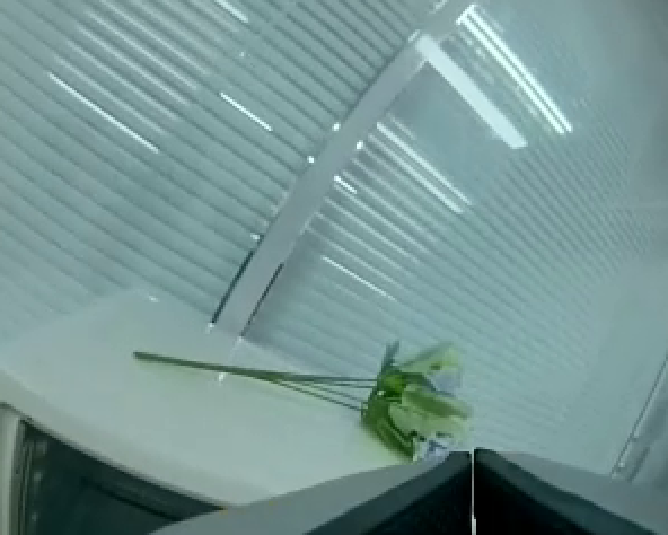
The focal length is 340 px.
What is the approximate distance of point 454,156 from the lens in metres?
0.48

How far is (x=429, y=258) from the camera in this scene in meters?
0.49

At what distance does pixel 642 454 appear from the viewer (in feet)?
2.32

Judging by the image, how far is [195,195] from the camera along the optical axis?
416 mm

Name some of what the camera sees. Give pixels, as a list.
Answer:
- microwave [68, 463]

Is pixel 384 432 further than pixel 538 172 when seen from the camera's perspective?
No

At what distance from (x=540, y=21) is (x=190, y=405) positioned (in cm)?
76.1

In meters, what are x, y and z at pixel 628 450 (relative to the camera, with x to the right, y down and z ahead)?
(0.850, 0.575, 0.685)

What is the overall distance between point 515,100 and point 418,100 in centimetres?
19.0

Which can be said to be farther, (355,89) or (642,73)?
(642,73)

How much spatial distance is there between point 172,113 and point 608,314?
88.5cm

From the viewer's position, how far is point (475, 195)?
49.8 centimetres

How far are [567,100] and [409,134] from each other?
0.36 meters

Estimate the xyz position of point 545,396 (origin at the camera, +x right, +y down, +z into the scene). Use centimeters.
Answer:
(42.2, 27.3, 58.0)

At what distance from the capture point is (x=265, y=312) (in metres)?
0.45

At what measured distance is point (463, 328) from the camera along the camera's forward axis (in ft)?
1.71

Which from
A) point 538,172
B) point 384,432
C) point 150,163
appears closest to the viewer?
point 384,432

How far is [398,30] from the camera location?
43.4 centimetres
